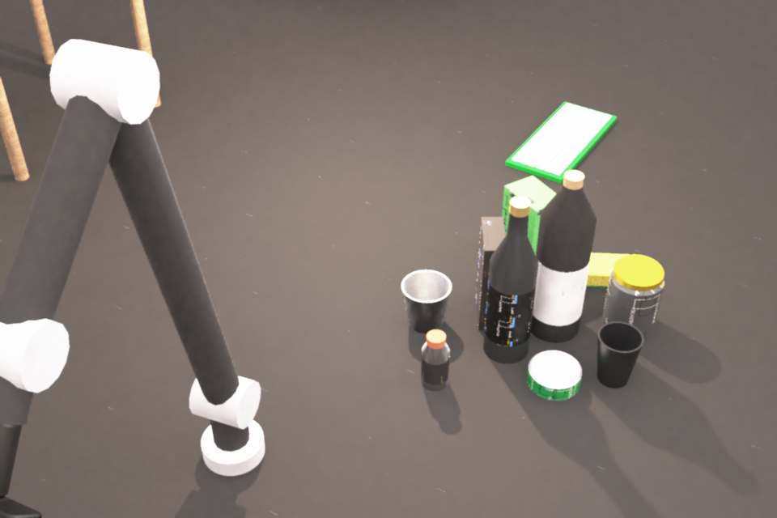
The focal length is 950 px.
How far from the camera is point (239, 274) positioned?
1754 millimetres

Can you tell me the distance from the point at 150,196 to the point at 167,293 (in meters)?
0.165

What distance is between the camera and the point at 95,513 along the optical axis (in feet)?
4.402

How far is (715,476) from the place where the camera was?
138.7 cm

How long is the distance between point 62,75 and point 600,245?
1175mm

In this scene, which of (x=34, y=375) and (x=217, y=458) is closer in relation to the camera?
(x=34, y=375)

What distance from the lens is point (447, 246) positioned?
5.960ft

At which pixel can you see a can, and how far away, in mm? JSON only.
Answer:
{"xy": [554, 375], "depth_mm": 1499}

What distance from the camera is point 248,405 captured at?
4.395 feet

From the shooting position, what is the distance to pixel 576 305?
1565 millimetres

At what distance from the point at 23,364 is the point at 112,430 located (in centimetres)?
61.9

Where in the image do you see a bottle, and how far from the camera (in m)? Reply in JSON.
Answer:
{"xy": [562, 261], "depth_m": 1.498}

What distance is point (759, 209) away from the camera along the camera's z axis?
6.254 feet

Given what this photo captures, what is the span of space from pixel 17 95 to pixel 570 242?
1.478 m

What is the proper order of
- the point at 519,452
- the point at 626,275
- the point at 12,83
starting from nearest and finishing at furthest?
1. the point at 519,452
2. the point at 626,275
3. the point at 12,83

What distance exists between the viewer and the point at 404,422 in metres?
1.472

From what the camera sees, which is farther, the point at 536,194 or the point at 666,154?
the point at 666,154

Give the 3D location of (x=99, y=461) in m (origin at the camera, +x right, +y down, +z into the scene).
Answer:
(-0.431, 0.303, 1.414)

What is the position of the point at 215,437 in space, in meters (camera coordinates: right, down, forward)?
(-0.251, 0.259, 1.374)
